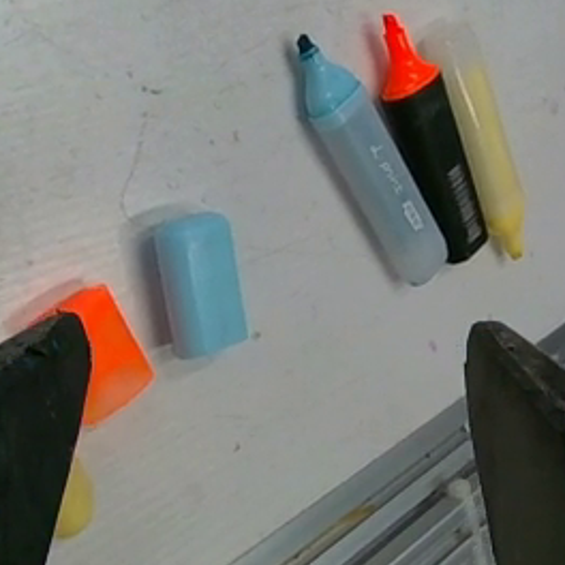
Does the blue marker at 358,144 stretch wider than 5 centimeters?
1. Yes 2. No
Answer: 2. No
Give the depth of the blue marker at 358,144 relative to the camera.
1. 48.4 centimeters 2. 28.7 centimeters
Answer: 2. 28.7 centimeters
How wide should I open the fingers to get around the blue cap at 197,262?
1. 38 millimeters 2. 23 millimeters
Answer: 2. 23 millimeters
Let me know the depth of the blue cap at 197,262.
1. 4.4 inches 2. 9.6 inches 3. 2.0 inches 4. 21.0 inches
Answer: 2. 9.6 inches
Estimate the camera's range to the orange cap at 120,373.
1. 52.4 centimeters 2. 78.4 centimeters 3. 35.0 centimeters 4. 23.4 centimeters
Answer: 4. 23.4 centimeters
